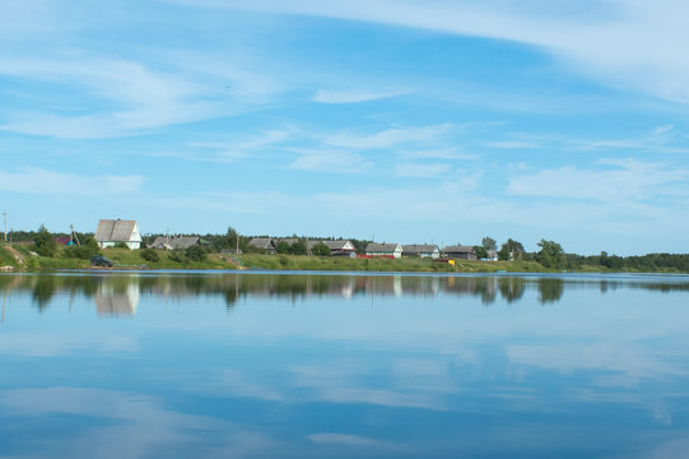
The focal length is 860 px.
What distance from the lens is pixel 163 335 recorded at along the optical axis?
23.2 metres

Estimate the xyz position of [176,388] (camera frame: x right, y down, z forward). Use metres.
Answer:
(-2.84, 2.68, 14.43)

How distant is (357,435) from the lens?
10992 mm

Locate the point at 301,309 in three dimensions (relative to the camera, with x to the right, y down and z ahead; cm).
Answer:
(-180, 329, 3537)

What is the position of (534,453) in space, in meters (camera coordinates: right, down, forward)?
(2.24, 2.65, 10.23)

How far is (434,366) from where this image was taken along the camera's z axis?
17857 millimetres

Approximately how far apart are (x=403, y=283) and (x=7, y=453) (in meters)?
62.3

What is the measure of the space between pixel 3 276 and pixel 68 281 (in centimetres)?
1084

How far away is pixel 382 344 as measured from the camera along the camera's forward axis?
22.0 meters

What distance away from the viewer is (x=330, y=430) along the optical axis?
37.0 ft

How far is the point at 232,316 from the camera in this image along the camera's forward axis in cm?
3032

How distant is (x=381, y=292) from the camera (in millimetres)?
53114

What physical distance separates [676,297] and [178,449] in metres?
48.5

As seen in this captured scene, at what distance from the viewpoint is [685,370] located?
59.5ft

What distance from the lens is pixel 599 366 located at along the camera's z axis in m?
18.4

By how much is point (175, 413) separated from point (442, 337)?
13244 millimetres
